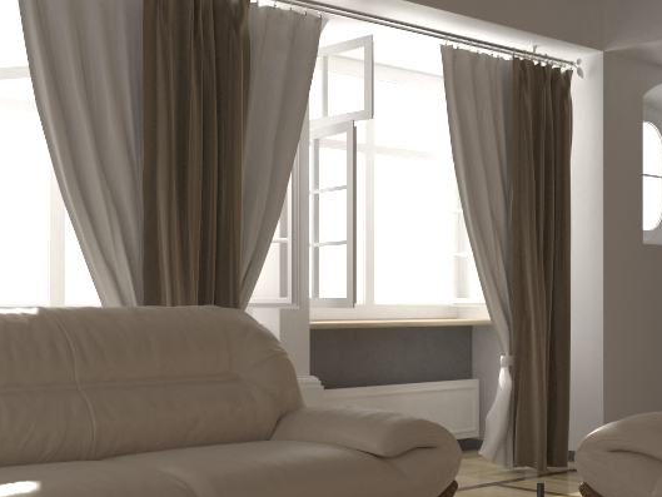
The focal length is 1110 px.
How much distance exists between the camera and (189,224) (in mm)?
4389

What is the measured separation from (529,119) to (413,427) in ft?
9.79

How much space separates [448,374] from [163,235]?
298cm

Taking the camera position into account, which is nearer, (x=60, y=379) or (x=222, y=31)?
(x=60, y=379)

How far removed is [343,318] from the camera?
634cm

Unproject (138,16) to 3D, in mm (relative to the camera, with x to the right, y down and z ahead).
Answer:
(-764, -917, 4388)

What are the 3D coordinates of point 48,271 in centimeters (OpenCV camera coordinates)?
(-130, 10, 499)

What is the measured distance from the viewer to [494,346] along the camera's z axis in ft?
22.5

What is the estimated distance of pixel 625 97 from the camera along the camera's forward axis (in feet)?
21.5

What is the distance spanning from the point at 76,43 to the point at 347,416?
1.77 meters

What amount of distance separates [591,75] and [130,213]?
3.20m

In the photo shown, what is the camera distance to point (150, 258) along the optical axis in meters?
4.31

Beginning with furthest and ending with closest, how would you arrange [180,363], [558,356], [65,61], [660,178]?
[660,178] > [558,356] > [65,61] > [180,363]

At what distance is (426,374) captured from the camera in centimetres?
666

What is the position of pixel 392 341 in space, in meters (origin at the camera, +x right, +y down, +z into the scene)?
(0.35, 0.54, 6.46)

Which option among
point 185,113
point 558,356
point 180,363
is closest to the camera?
point 180,363

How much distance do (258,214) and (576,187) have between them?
2.43 metres

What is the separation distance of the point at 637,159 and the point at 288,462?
416cm

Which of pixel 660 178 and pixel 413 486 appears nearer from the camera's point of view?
pixel 413 486

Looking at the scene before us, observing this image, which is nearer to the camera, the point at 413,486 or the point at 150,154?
the point at 413,486

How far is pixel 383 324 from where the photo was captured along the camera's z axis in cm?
604

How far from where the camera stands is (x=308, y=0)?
495cm

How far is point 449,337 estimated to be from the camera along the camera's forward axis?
682 cm
